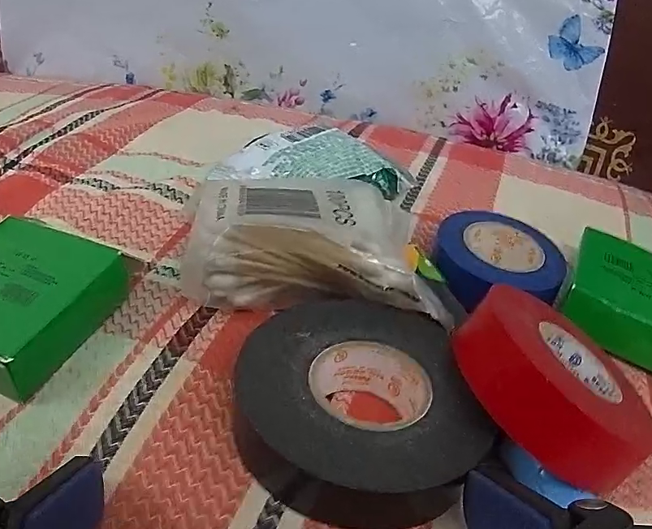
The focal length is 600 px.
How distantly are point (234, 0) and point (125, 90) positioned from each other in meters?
0.099

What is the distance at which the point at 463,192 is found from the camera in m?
0.301

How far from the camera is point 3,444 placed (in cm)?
14.3

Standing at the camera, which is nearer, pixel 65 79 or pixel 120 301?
pixel 120 301

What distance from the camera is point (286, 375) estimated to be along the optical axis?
0.161 m

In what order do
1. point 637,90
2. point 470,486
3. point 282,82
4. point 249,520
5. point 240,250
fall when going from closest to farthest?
point 470,486 < point 249,520 < point 240,250 < point 637,90 < point 282,82

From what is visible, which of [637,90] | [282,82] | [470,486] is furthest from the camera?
[282,82]

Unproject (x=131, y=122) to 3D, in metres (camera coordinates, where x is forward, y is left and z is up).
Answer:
(0.329, 0.111, 0.084)

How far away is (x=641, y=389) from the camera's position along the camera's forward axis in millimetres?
199

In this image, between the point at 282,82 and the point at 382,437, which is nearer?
the point at 382,437

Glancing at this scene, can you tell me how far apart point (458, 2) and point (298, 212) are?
23.2cm

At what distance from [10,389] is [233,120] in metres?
0.233

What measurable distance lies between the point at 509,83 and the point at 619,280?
18.6 centimetres

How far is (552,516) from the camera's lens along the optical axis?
0.294 feet

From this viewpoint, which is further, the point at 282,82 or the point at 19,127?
the point at 282,82

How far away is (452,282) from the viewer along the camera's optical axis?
0.221 meters

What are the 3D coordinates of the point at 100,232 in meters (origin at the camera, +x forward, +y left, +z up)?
(0.235, 0.092, 0.014)

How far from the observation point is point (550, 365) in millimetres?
148

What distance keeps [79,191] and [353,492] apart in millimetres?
197

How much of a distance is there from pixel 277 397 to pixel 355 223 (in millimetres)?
68

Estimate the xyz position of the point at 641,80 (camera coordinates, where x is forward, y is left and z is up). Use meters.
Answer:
(0.336, -0.201, 0.121)

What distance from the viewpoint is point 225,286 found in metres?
0.190

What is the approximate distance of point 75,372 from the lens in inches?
6.69
